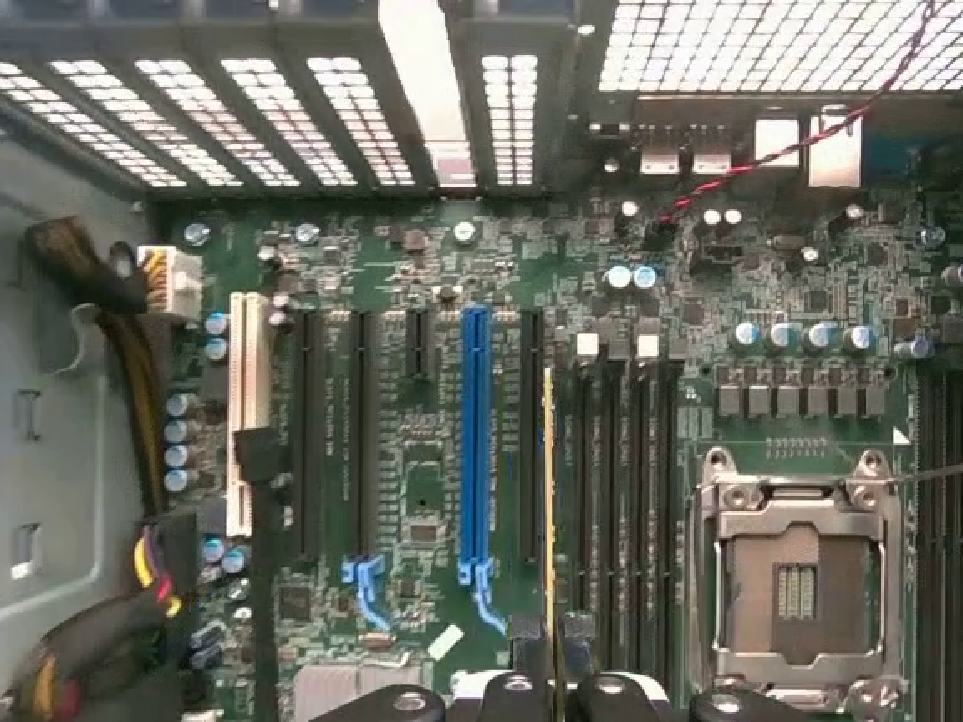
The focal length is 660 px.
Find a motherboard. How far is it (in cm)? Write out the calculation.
Position in the image: (423, 393)
Edge pixels: (166, 483), (961, 461)
Apparent size = √((961 - 166)² + (483 - 461)²) = 795 px
Physical size ≈ 28.5 cm
Distance = focal length × physical size / apparent size = 660 × 28.5 / 795 = 23.7 cm
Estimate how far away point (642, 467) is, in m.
0.238
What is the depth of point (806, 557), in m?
0.235
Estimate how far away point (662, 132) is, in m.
0.225
